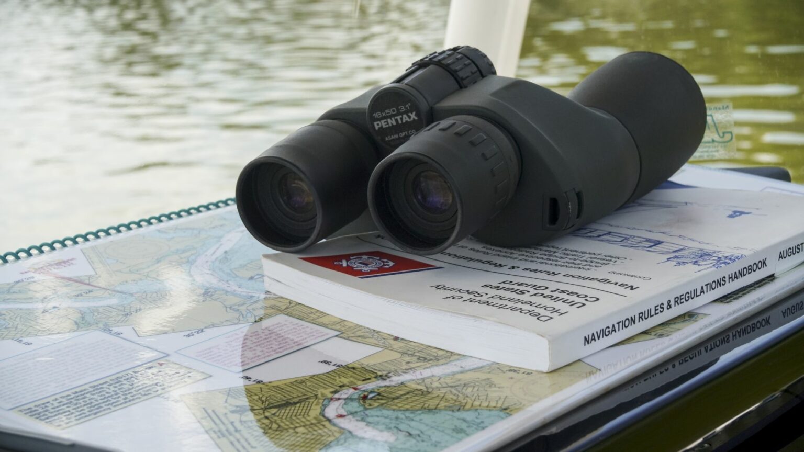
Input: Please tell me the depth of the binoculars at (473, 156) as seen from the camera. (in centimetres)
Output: 46.7
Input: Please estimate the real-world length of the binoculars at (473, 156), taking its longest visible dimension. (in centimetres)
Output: 19.0
